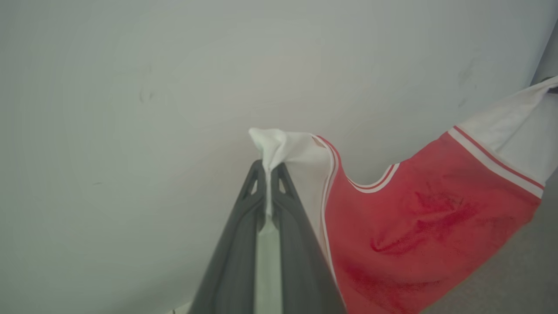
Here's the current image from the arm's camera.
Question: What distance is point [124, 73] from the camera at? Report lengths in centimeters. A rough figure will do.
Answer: approx. 25 centimeters

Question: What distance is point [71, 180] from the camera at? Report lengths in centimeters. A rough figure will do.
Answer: approx. 28 centimeters

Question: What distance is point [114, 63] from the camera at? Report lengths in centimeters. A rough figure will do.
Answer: approx. 24 centimeters

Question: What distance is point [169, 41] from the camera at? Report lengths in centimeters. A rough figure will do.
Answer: approx. 26 centimeters

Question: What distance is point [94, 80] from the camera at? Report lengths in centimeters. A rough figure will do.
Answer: approx. 24 centimeters

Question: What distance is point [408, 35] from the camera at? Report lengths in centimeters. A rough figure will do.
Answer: approx. 37 centimeters

